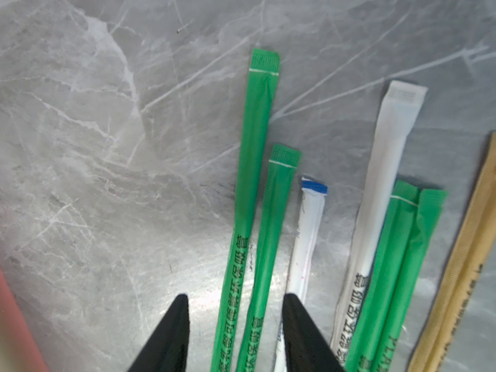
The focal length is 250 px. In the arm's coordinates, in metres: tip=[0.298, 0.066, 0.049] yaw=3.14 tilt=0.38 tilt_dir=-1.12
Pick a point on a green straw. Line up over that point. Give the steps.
Green straw: at (264, 60)
Going straight down, the gripper lands at: (250, 260)
Error right in the picture ≈ 0.006 m
Error up in the picture ≈ 0.091 m
Picture right, in the arm's axes = (cos(yaw), sin(yaw)) = (cos(3.14), sin(3.14)) = (-1.000, 0.002)
Picture up, in the arm's axes = (-sin(yaw), cos(yaw)) = (-0.002, -1.000)
Move = error right × picture right + error up × picture up = 0.006 × (-1.000, 0.002) + 0.091 × (-0.002, -1.000) = (-0.006, -0.091) m
Target = tip + move = (0.298, 0.066) + (-0.006, -0.091) = (0.292, -0.025) m
Length of the move = √((-0.006)² + (-0.091)²) = 0.091 m
Lined up already (within 0.02 m)? 0.091 ≥ 0.02, so no
